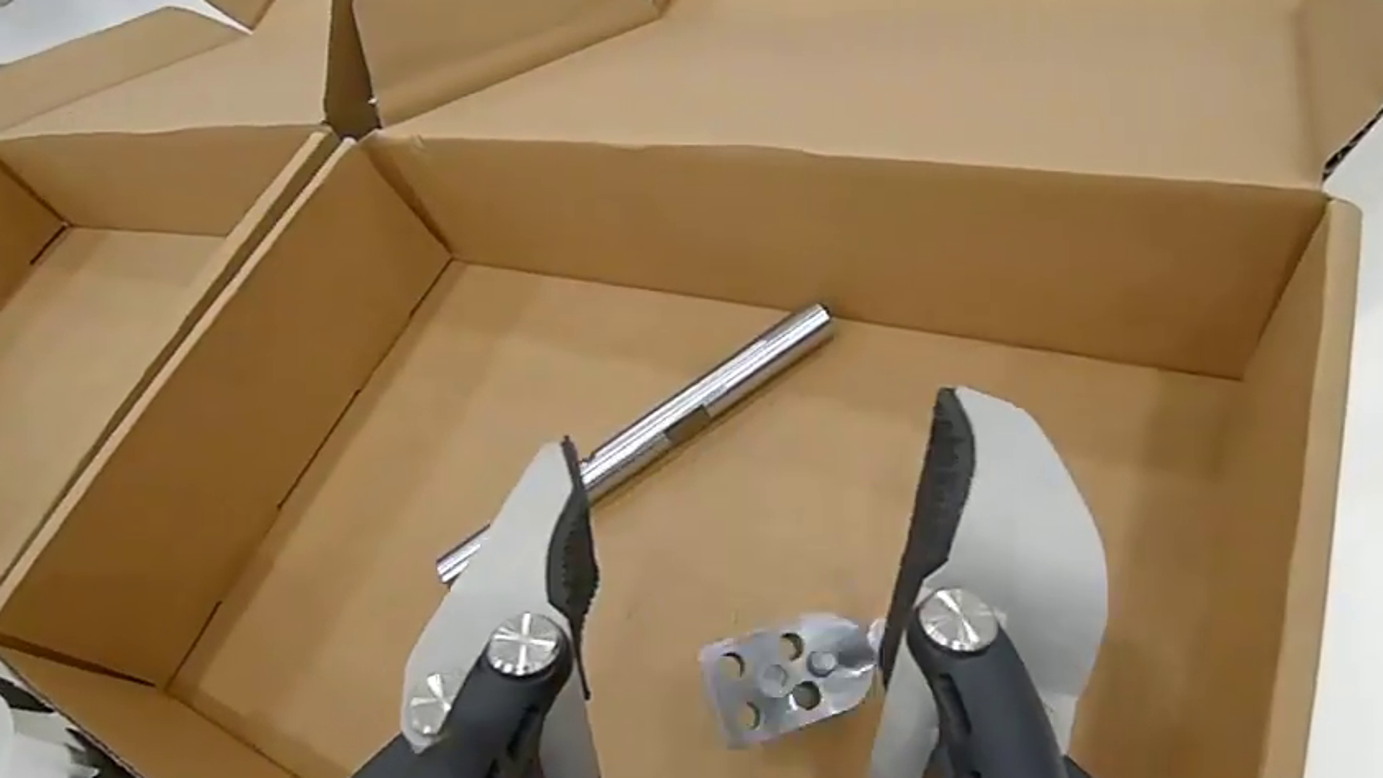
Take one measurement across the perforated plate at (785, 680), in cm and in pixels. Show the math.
True size ≈ 2.4 cm
Opposite edges: (781, 628), (809, 724)
Size in pixels = sqrt((809 - 781)^2 + (724 - 628)^2) = 100 px
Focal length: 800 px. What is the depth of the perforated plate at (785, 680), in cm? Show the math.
Depth = focal length * true size / size in pixels = 800 * 2.4 / 100 = 19.2 cm
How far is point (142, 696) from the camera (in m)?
0.250
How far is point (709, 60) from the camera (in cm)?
33.7
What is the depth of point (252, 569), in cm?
29.0
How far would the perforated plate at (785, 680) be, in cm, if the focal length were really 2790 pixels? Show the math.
Depth = focal length * true size / size in pixels = 2790 * 2.4 / 100 = 67.0 cm
